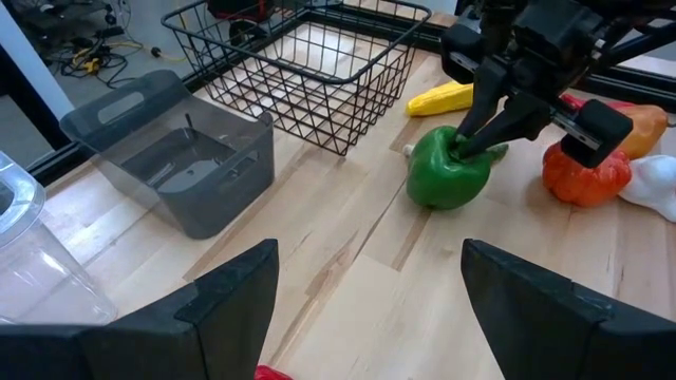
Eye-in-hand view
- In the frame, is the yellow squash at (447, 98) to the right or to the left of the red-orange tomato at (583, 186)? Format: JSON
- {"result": "left"}
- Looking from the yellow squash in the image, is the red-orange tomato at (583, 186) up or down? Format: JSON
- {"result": "down"}
